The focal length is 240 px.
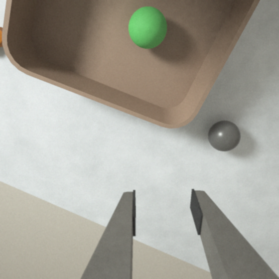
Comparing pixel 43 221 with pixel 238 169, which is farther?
pixel 43 221

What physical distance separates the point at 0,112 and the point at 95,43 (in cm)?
17.2

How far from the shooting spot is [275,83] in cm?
31.4

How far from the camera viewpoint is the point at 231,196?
1.312 feet

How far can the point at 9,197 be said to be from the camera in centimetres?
126.9

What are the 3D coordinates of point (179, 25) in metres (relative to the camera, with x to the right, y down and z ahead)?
(0.048, -0.136, 0.281)

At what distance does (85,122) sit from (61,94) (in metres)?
0.051

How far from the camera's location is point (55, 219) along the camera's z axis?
1338 mm

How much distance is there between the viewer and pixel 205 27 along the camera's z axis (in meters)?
0.282

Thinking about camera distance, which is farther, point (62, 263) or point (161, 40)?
point (62, 263)

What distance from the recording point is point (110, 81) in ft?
1.026

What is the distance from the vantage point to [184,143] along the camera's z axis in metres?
0.356

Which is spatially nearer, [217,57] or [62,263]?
[217,57]

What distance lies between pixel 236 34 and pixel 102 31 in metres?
0.152

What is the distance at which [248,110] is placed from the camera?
1.085ft

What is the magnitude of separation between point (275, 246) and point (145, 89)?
1.300ft

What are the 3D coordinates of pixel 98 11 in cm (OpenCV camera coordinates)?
(-4.8, -15.0, 27.6)
